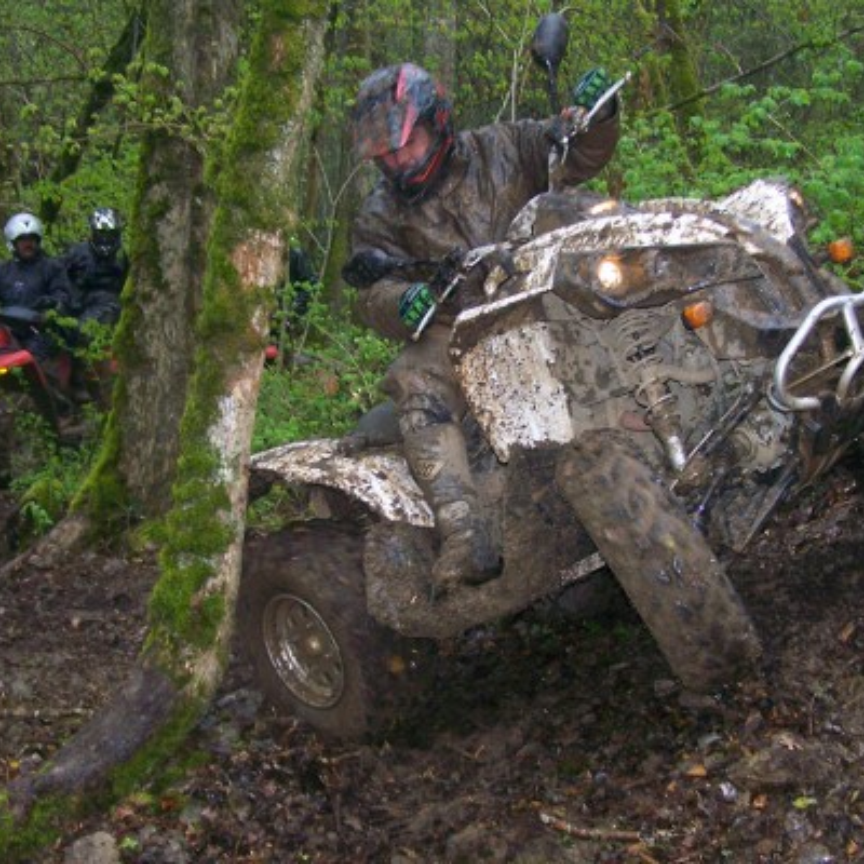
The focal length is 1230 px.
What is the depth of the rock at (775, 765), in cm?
385.9
